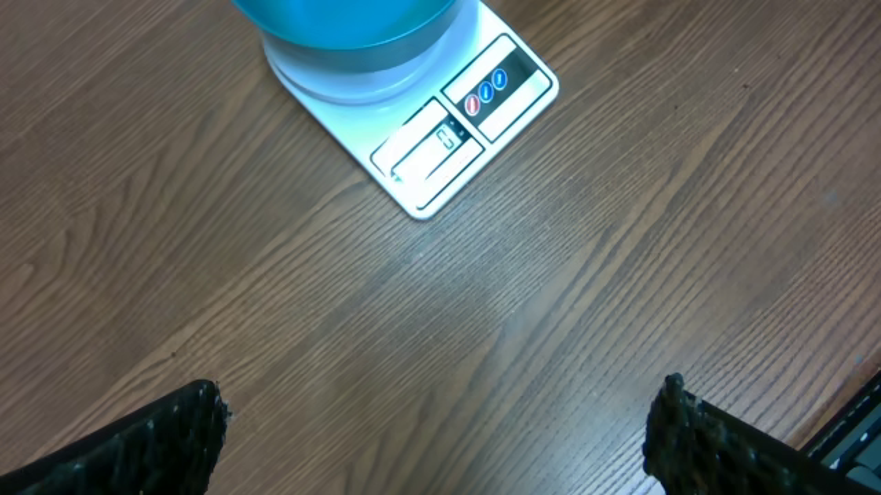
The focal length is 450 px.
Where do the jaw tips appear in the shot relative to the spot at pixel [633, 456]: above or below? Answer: Above.
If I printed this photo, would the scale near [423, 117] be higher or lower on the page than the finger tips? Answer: Higher.
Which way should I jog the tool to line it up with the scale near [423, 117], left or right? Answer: Left.
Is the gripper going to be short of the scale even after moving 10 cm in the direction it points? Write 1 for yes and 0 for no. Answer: 1
